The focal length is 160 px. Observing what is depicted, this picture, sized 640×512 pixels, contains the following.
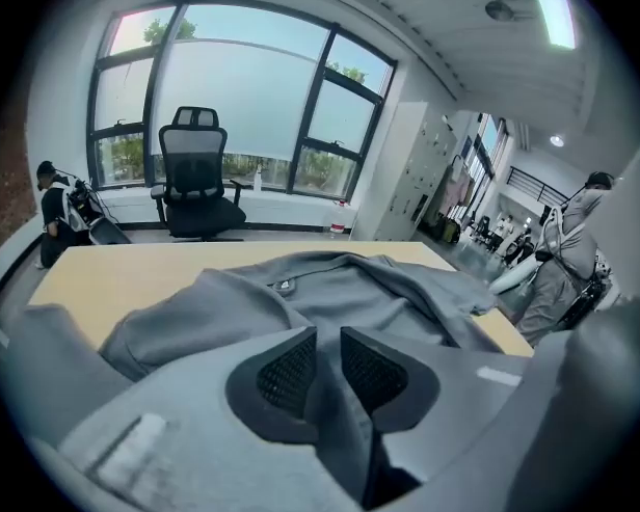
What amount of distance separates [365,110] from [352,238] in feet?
5.63

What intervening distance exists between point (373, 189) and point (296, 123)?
117.6 centimetres

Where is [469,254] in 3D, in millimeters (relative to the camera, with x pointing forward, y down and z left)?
(2495, 1, -3081)

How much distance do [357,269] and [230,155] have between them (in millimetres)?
1885

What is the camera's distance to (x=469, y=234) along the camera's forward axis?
4529 millimetres

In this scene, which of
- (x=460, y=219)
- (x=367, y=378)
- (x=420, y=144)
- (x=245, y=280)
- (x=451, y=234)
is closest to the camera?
(x=367, y=378)

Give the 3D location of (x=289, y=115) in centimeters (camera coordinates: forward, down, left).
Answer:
(131.3, -149.3, 33.9)

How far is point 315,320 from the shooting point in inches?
6.15

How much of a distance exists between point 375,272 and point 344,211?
5.548 ft

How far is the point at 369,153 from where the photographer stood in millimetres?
1797

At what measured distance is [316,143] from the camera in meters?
1.60

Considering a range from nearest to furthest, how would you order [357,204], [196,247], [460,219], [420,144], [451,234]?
[196,247] → [420,144] → [357,204] → [451,234] → [460,219]

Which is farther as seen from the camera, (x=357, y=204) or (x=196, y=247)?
(x=357, y=204)

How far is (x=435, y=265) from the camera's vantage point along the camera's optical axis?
1.376 feet

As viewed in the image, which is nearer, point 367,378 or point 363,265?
point 367,378

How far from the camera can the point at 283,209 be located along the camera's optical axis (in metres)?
1.70

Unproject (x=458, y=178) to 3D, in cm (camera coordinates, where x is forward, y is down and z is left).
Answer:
(201.5, -136.4, -243.8)

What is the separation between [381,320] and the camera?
164 mm

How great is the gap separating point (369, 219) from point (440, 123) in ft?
4.70

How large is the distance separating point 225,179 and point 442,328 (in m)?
2.09

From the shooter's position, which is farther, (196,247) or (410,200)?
(410,200)

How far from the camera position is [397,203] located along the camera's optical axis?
1632 millimetres

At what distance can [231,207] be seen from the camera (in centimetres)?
104.8
